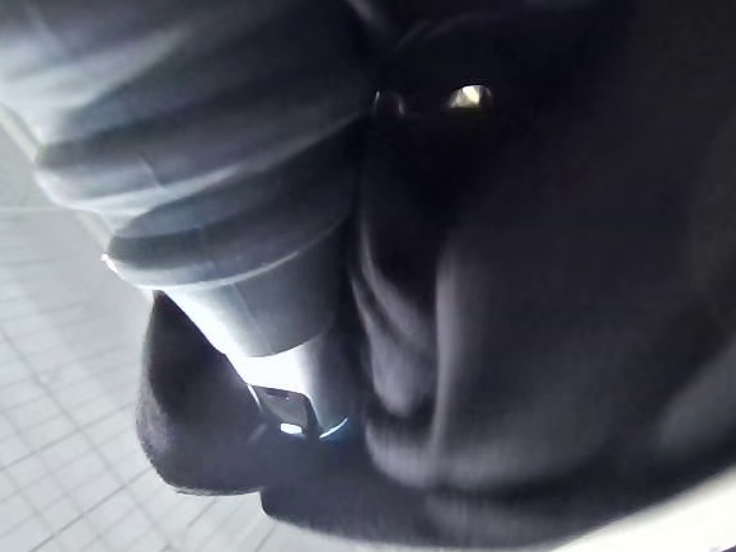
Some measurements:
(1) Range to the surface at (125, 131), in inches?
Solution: ~2.1 in
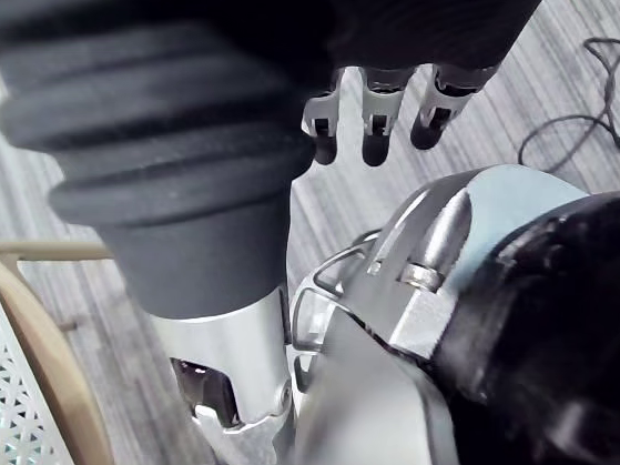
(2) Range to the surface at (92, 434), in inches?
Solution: ~10.5 in
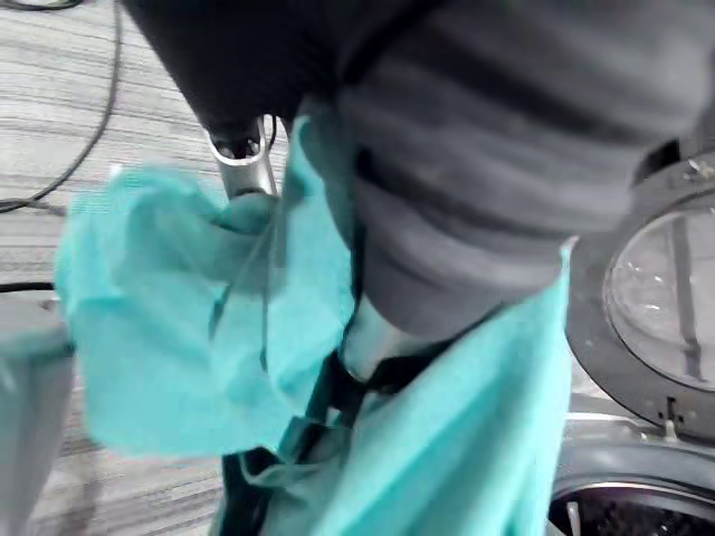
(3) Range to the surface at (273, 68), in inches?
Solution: ~2.6 in
